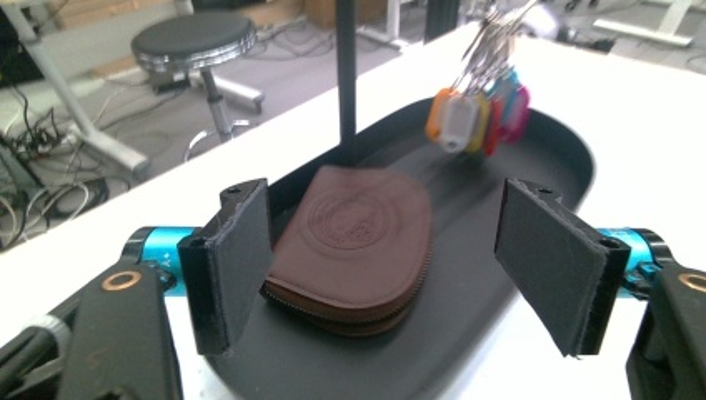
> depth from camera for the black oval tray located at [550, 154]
28.7 cm
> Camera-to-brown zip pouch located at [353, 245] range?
20.2 cm
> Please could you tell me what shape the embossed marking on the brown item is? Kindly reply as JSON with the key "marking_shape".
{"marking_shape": "circle"}
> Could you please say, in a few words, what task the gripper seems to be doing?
Reaching to grasp an item
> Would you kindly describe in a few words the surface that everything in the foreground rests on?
A white tabletop
